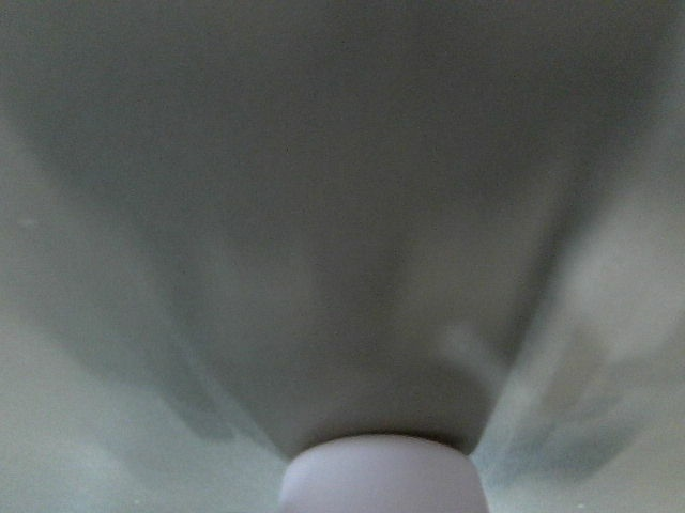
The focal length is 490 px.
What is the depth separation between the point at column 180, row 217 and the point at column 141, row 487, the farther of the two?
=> Approximately 10.4 centimeters
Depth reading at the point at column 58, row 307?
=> Approximately 8.9 centimeters
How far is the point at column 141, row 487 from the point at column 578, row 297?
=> Approximately 16.3 centimeters
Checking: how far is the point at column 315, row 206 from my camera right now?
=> Approximately 6.9 centimeters
